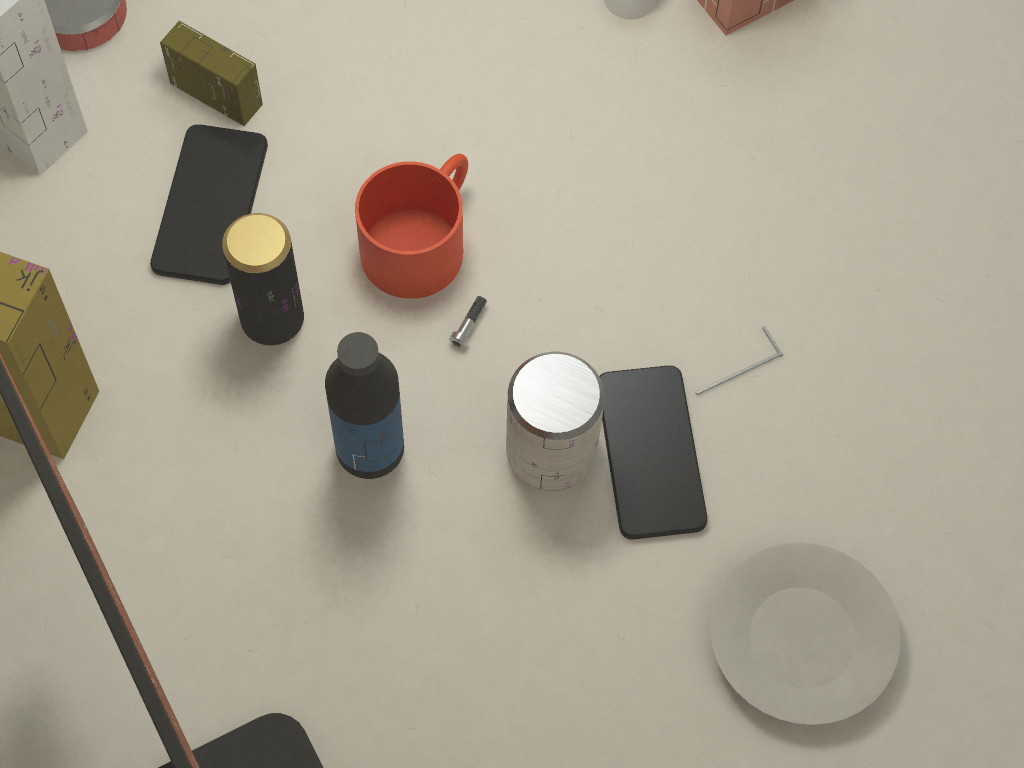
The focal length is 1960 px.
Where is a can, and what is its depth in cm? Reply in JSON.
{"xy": [264, 278], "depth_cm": 151.4}
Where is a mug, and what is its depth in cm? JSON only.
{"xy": [412, 223], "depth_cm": 167.0}
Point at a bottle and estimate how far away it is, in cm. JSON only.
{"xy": [364, 408], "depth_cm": 145.7}
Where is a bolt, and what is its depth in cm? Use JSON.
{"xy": [468, 323], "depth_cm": 162.0}
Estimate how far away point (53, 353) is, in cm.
147.6
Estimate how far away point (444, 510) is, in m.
1.562
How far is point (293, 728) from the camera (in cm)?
147.3
